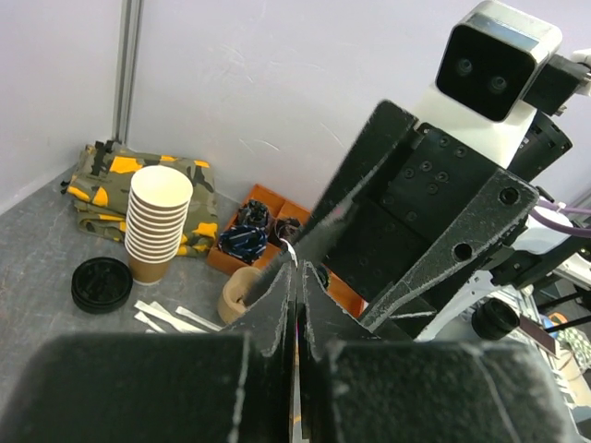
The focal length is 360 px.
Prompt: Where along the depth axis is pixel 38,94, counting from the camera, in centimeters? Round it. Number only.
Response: 62

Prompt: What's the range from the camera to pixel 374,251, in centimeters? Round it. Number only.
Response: 21

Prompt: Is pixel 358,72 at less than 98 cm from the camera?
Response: yes

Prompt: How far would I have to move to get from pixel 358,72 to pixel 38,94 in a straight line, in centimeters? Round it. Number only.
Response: 59

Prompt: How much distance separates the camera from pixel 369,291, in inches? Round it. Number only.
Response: 8

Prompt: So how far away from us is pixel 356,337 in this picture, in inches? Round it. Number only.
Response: 3

